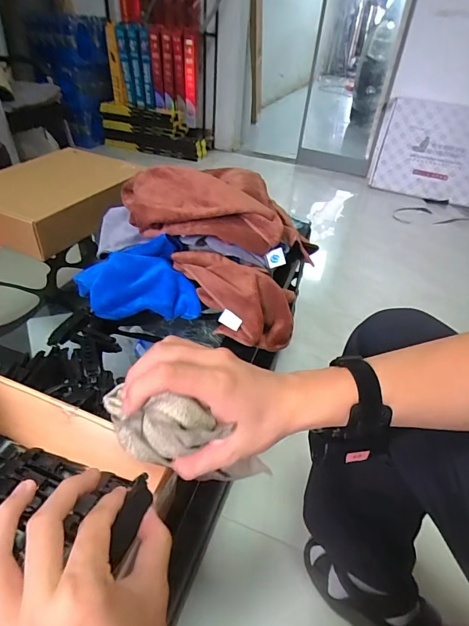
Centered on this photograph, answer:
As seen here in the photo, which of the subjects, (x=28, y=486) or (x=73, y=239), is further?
(x=73, y=239)

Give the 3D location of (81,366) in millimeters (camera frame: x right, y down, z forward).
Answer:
(-212, 73, 528)

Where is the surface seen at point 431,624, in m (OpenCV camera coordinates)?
(0.286, 0.450, 0.566)

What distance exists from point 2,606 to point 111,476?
21.1 cm

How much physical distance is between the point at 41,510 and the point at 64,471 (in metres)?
0.205

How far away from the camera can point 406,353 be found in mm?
359

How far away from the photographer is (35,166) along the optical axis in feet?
3.137

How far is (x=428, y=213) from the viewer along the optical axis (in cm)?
235.1

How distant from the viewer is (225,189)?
61.6cm

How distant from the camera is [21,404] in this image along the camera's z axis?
1.287ft

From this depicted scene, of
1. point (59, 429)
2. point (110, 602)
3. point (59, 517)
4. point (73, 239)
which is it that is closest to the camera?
point (110, 602)

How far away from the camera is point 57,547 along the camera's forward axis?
8.59 inches

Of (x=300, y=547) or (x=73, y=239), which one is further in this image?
(x=73, y=239)

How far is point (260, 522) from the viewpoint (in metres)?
0.778

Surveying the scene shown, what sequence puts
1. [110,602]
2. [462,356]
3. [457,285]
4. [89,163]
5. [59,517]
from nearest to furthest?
[110,602]
[59,517]
[462,356]
[89,163]
[457,285]

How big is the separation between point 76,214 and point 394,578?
885 mm

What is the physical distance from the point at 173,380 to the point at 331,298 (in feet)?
4.731

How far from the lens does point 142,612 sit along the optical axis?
21.6cm

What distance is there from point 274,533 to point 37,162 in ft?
3.369

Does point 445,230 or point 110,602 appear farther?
point 445,230

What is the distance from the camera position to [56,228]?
0.825m

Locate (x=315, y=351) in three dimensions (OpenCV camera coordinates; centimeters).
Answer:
(26.8, 12.6, 126.1)

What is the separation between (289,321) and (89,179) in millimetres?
722
